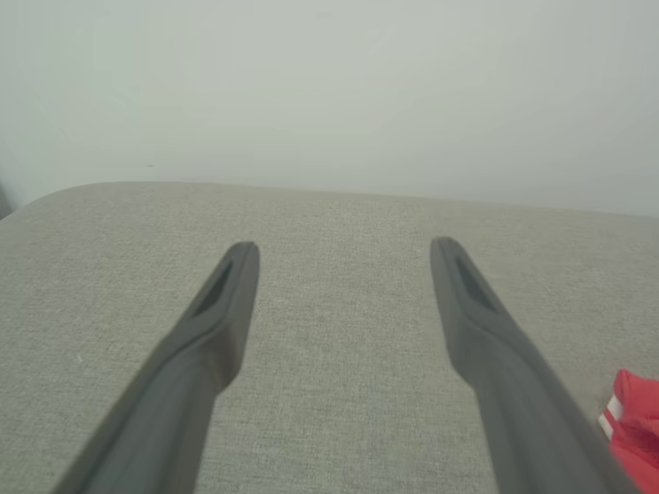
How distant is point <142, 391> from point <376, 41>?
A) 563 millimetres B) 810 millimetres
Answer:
A
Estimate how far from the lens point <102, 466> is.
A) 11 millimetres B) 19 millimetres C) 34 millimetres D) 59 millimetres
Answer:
D
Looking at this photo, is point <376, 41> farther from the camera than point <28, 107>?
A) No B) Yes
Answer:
A
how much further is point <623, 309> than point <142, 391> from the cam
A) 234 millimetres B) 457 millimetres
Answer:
A
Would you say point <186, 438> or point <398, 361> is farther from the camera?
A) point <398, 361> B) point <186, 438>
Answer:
A
